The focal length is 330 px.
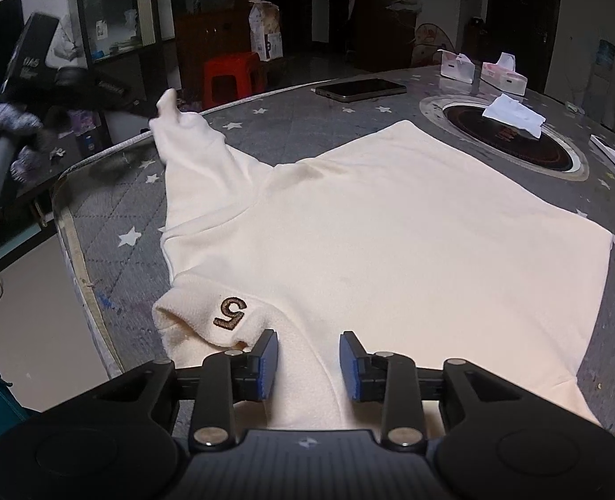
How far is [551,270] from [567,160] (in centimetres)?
34.3

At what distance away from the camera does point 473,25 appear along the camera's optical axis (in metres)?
3.196

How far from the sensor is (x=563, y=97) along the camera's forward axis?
313.8 centimetres

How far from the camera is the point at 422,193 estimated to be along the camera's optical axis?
27.6 centimetres

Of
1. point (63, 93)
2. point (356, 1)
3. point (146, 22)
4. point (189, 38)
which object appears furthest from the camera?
point (356, 1)

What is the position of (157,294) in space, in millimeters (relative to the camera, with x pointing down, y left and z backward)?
(29, 98, -199)

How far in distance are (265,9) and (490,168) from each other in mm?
2207

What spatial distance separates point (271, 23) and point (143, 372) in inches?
96.01

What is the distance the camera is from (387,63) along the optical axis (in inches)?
138.71

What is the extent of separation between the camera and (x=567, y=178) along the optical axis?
346 mm

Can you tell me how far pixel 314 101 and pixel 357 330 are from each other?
0.416 m

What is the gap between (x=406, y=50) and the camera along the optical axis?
3544 mm

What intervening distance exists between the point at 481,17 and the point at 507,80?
4.322 metres

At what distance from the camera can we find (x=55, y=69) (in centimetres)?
19.5

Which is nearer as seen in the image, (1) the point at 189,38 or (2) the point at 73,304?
(2) the point at 73,304

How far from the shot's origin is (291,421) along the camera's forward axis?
0.133 meters

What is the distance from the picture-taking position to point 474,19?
3.180 m

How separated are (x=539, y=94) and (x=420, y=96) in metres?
0.585

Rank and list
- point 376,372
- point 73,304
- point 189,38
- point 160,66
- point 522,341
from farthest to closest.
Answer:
1. point 189,38
2. point 160,66
3. point 73,304
4. point 522,341
5. point 376,372

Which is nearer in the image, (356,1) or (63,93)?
(63,93)

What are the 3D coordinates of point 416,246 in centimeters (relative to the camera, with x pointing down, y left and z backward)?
(-0.3, -7.8, -22.6)

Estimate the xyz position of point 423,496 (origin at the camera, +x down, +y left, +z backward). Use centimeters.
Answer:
(3.8, -1.8, -3.8)
